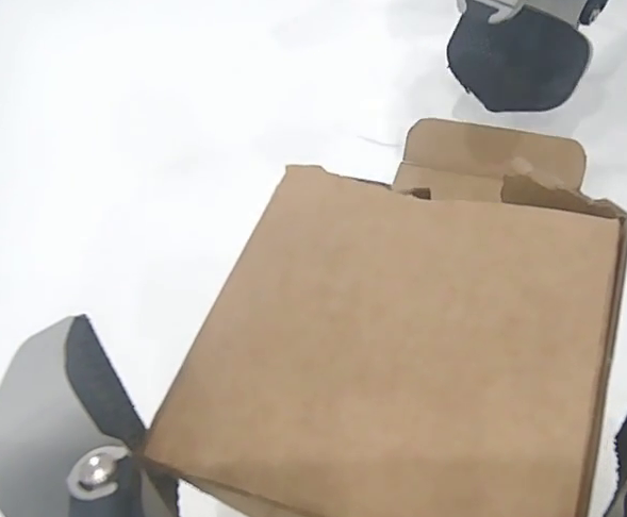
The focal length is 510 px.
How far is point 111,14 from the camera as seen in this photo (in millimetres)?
391

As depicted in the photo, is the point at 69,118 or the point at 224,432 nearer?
the point at 224,432

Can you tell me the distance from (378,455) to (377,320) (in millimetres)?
27

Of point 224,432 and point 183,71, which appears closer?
point 224,432

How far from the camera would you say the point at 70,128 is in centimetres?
31.8

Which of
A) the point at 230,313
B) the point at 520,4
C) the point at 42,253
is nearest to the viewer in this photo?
the point at 230,313

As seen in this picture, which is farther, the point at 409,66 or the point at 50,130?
the point at 50,130

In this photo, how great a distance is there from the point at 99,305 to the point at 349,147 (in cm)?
13.5

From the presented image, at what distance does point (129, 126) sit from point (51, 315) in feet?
0.398

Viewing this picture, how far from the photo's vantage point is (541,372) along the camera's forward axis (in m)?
0.087

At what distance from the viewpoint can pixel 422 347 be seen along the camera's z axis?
95 millimetres

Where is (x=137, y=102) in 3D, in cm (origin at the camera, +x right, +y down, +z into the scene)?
(-9.9, -8.7, 31.8)

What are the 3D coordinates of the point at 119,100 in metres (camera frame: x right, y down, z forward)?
(-0.111, -0.090, 0.324)

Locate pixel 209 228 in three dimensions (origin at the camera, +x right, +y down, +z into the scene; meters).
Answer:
(-0.047, -0.013, 0.245)

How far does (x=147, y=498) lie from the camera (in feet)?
0.274

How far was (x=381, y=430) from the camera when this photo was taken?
8.7cm

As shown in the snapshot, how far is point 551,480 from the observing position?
0.077m

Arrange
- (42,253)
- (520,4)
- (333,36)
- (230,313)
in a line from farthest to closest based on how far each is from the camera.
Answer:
(333,36)
(42,253)
(520,4)
(230,313)

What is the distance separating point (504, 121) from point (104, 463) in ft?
0.753

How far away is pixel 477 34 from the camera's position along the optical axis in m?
0.229

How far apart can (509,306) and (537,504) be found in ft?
0.122

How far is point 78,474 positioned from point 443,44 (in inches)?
11.13

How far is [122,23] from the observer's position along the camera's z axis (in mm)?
379
